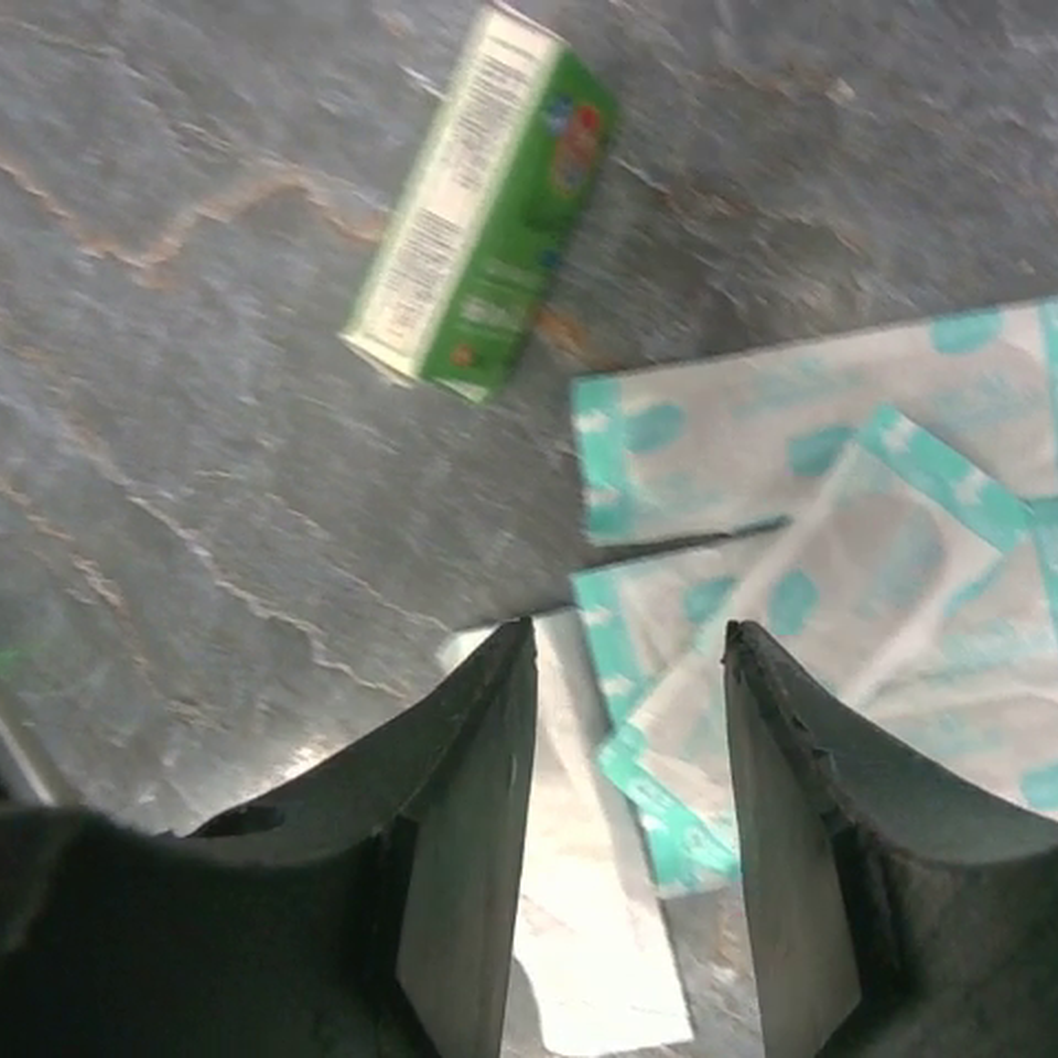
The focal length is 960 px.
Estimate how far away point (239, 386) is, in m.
0.203
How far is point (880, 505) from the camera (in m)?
0.158
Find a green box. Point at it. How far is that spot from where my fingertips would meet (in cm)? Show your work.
Where the fingertips would meet: at (628, 639), depth ≈ 15.0 cm
Green box: at (466, 265), depth ≈ 15.0 cm
Forward = object depth − fingertip depth = 15.0 − 15.0 = 0.0 cm
Right of the fingertips ≈ -2.6 cm
Down from the fingertips ≈ -5.9 cm
Straight-line distance = √(forward² + right² + down²) = √(0.0² + (-2.6)² + (-5.9)²) = 6.4 cm
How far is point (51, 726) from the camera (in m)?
0.228
